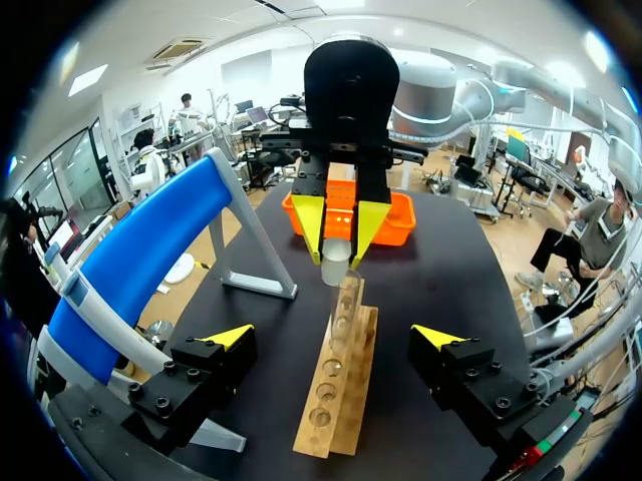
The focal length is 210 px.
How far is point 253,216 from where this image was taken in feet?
0.929

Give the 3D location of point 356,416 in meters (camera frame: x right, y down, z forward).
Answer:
(0.034, 0.220, 0.218)

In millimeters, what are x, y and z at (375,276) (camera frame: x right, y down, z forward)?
(89, 51, 417)

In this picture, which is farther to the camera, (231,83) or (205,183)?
(231,83)

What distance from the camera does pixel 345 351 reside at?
22.6 centimetres

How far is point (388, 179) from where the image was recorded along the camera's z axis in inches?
98.52

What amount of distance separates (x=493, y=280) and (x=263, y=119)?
9.129 ft

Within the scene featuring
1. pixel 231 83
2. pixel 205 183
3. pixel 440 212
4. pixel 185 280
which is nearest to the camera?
pixel 205 183

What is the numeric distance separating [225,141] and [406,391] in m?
3.003

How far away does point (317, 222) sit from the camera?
0.554 ft

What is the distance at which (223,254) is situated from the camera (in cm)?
36.1

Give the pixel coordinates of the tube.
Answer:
(340, 291)

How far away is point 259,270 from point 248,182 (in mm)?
2346

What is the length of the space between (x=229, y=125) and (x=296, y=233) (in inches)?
109.92

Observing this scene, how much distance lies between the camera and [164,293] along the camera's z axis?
4.291ft

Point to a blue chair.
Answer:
(131, 272)

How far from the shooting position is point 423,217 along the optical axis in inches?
22.13

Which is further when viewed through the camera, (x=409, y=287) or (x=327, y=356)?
(x=409, y=287)

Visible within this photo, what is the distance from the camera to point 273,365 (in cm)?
28.7
